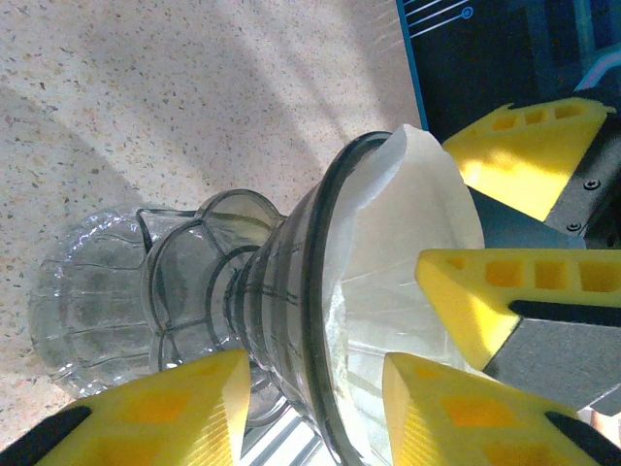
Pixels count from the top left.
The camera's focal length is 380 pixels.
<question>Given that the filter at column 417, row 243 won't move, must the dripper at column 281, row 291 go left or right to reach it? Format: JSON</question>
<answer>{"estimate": "right"}</answer>
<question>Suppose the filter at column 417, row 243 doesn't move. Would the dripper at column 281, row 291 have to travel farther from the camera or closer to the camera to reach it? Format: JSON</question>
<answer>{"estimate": "farther"}</answer>
